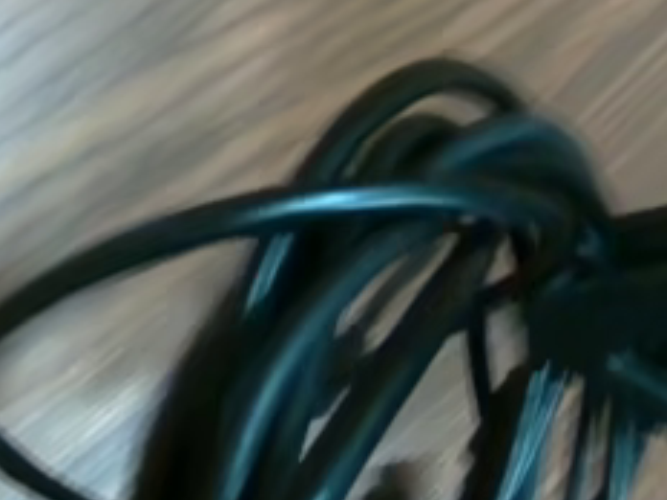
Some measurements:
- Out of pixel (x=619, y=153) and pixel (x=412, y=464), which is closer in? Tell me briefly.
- From the camera's viewpoint, the closer of pixel (x=619, y=153) and pixel (x=412, y=464) is pixel (x=412, y=464).
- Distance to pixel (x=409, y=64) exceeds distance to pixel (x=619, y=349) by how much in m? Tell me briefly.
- The depth gap between pixel (x=619, y=349) and the farther pixel (x=409, y=64) is 0.118 meters.
